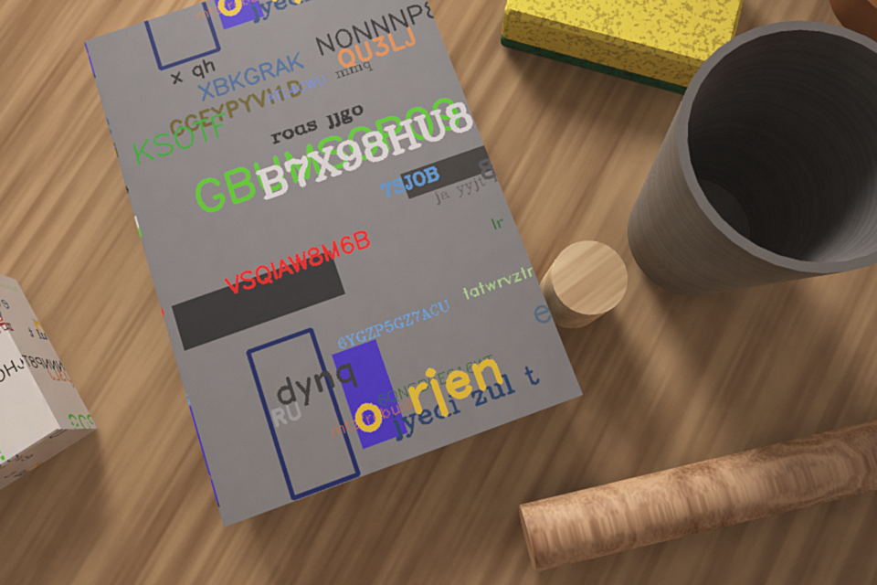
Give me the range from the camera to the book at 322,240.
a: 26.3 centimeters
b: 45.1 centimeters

a

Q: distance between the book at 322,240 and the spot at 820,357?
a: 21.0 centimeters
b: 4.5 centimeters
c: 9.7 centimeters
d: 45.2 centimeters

a

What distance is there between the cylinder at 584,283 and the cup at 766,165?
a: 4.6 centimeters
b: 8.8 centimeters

b

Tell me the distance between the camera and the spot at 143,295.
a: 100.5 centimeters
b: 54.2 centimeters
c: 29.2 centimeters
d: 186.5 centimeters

c

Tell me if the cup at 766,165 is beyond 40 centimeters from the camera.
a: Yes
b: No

b

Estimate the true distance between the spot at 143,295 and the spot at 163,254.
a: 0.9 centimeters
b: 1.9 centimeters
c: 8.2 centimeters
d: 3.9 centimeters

d

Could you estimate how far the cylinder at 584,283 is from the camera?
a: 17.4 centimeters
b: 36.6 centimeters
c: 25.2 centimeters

c

